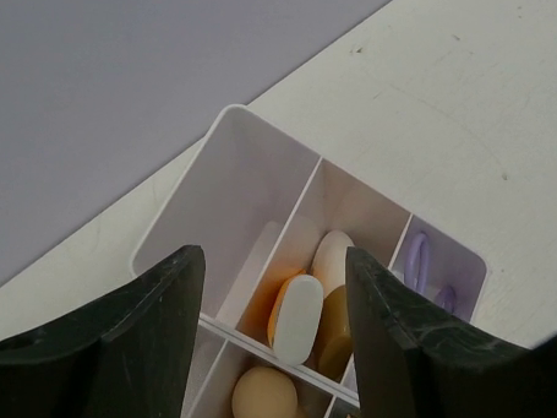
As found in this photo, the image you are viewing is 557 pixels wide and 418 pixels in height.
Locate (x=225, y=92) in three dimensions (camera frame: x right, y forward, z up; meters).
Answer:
(-0.040, 0.368, 0.089)

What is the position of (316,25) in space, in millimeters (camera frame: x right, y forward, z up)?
(30, 380, 146)

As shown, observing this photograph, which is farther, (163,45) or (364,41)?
(364,41)

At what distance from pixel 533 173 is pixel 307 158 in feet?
0.633

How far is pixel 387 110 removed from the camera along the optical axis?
374 millimetres

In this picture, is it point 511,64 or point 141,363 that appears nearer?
point 141,363

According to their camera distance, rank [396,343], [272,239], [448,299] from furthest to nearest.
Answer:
[272,239]
[448,299]
[396,343]

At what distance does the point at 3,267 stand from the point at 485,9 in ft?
1.421

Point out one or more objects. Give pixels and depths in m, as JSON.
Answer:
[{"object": "white box", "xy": [244, 169], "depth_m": 0.260}]

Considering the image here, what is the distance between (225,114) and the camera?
0.229 meters

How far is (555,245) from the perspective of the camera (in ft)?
1.040

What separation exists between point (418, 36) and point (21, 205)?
329 millimetres

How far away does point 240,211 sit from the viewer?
0.920 ft

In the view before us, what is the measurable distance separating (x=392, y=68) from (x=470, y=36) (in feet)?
0.238

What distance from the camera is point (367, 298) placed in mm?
102

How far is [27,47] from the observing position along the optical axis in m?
0.239

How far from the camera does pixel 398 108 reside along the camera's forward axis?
0.374 metres

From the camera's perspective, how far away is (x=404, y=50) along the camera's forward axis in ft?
1.294
